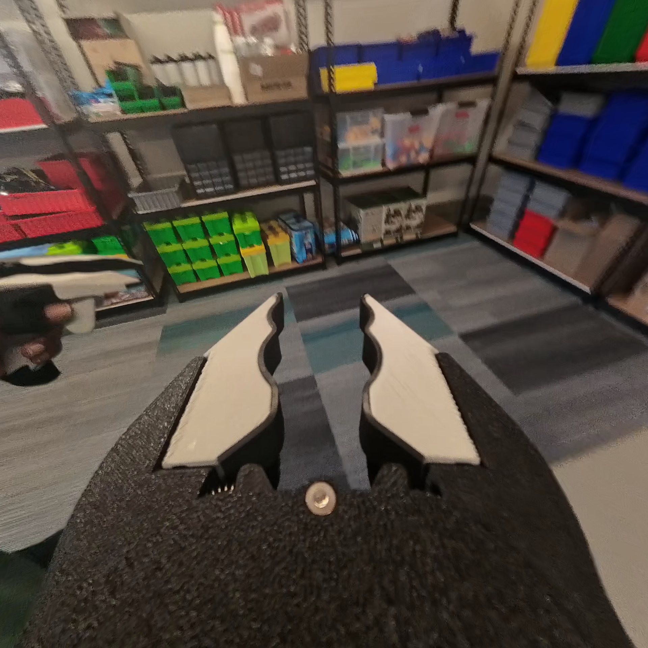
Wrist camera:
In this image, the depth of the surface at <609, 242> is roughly 5.4 feet.
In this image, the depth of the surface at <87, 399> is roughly 5.0 feet.
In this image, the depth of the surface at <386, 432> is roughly 0.2 feet.
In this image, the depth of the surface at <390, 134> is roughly 6.0 feet.
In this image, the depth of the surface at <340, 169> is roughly 6.3 feet.
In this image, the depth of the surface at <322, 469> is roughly 3.8 feet.
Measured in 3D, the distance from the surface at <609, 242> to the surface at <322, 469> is 6.9 feet.
